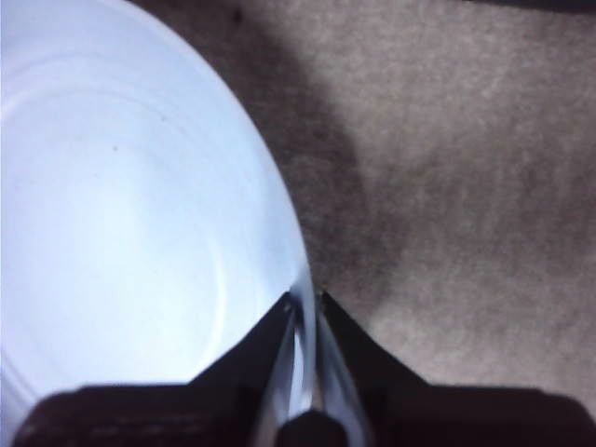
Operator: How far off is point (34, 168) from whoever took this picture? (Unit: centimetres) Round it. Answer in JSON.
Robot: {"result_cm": 16}
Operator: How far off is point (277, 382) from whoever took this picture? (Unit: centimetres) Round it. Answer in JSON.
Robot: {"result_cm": 9}
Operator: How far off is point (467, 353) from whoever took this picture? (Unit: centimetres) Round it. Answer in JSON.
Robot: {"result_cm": 13}
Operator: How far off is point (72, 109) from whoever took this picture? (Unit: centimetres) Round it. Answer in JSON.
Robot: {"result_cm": 15}
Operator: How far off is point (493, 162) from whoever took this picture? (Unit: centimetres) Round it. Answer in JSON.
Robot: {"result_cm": 11}
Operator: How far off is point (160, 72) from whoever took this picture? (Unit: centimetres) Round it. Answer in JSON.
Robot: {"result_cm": 13}
